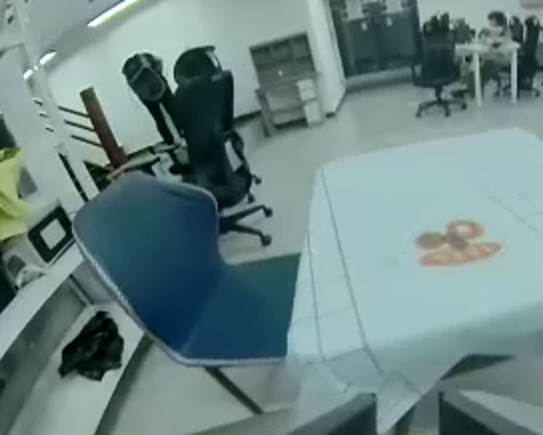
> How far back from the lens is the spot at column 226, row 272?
It's about 40.6 in away.
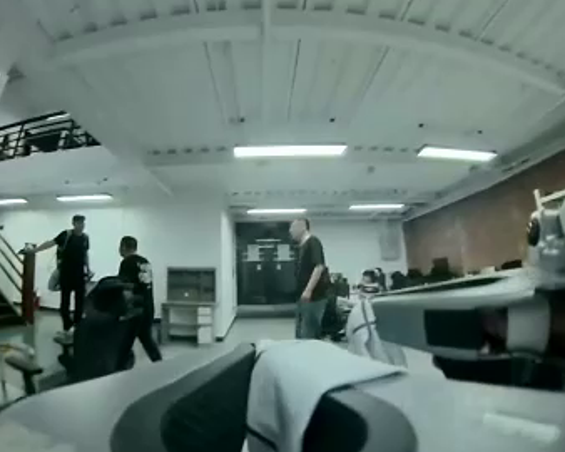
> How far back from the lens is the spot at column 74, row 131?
It's about 132.7 in away.
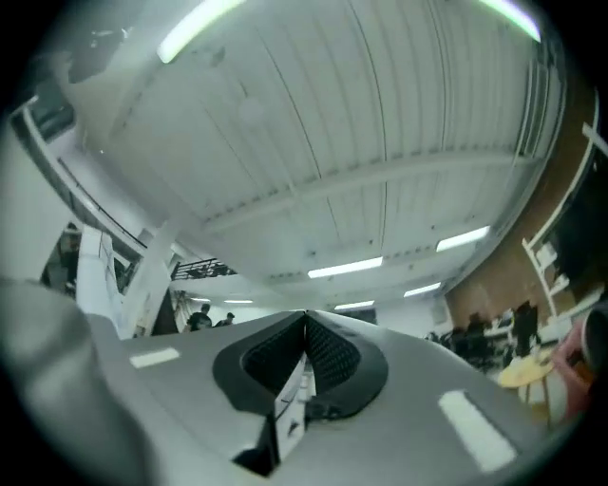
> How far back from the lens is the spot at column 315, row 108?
It's about 36.6 in away.
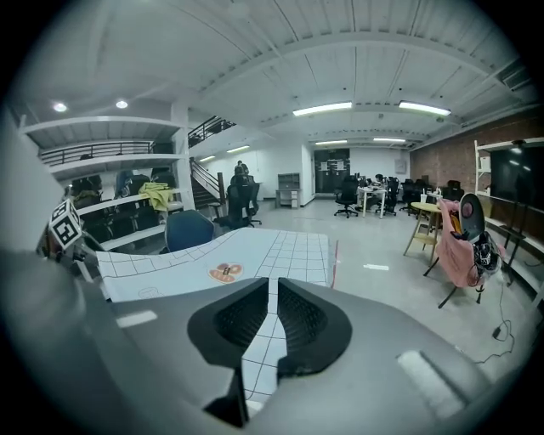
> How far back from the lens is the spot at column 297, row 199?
It's about 177.9 in away.
